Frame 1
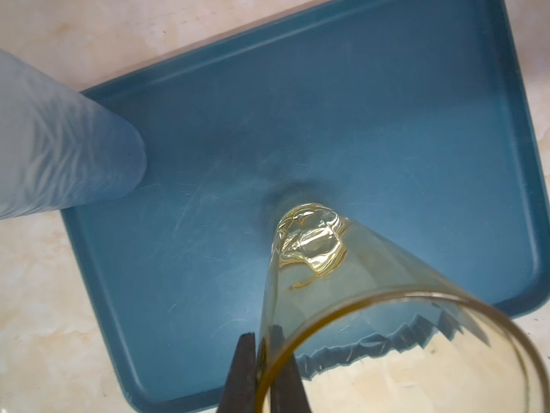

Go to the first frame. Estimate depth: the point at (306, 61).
Roughly 208 mm.

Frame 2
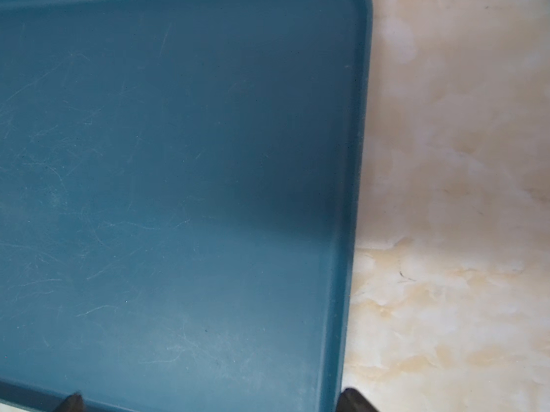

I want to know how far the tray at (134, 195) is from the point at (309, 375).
Roughly 144 mm.

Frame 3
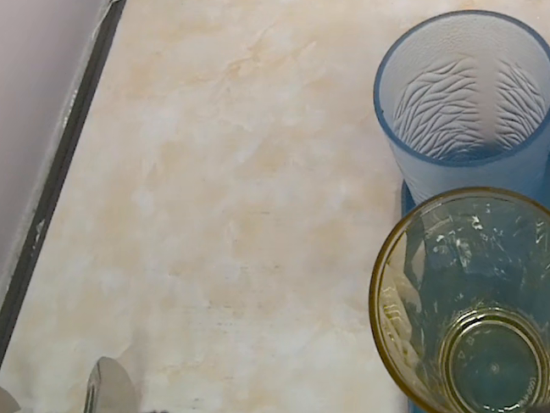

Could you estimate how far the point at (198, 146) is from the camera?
Roughly 459 mm.

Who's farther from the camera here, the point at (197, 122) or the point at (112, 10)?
The point at (112, 10).

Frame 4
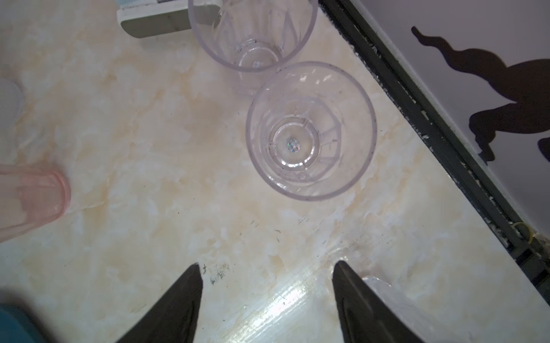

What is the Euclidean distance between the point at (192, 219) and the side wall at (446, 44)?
Roughly 326 mm.

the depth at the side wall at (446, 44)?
Roughly 206 mm.

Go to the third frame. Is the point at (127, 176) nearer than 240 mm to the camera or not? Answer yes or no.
No.

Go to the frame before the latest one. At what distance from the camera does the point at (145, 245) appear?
Roughly 437 mm.

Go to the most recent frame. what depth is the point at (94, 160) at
Roughly 214 mm.

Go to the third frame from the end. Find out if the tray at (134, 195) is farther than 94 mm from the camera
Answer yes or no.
Yes.

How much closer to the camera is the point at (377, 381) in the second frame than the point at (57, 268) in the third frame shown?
259 mm.

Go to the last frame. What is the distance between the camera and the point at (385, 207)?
Roughly 210 mm.

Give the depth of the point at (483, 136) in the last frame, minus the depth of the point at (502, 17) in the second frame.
38 mm.

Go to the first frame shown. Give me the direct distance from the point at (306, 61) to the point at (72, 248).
Roughly 240 mm.

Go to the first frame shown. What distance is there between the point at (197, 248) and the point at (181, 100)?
Roughly 116 mm.

